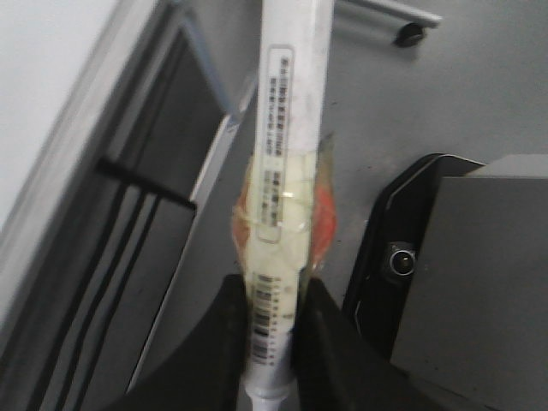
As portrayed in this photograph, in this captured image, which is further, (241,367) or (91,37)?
(91,37)

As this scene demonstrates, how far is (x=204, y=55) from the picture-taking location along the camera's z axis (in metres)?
0.438

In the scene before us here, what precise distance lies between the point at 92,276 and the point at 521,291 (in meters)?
0.509

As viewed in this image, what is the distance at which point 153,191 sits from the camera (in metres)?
0.411

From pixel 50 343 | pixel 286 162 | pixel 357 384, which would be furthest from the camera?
pixel 50 343

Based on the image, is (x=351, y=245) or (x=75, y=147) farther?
(x=351, y=245)

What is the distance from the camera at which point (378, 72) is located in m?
1.055

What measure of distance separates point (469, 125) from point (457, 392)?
65.3cm

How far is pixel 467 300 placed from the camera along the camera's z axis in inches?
25.11

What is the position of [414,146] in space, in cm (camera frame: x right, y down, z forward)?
(33.9, -10.0, 102.4)

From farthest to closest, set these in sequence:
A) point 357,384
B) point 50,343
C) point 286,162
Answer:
point 50,343, point 286,162, point 357,384

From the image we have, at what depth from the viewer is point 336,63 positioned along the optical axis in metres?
1.064

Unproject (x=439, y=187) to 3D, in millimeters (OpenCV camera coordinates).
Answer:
(330, -1, 848)

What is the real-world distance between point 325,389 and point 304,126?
0.167 ft

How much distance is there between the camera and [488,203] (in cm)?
67.4

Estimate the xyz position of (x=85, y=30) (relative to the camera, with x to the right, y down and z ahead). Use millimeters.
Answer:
(-94, -79, 212)

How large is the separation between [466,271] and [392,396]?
0.668 meters

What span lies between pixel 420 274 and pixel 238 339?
2.540ft

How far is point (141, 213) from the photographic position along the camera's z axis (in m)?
0.400

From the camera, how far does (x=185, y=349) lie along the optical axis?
0.254 ft

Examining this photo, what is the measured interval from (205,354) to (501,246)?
25.03 inches

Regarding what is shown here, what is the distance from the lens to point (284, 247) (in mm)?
97

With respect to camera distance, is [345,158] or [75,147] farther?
[345,158]
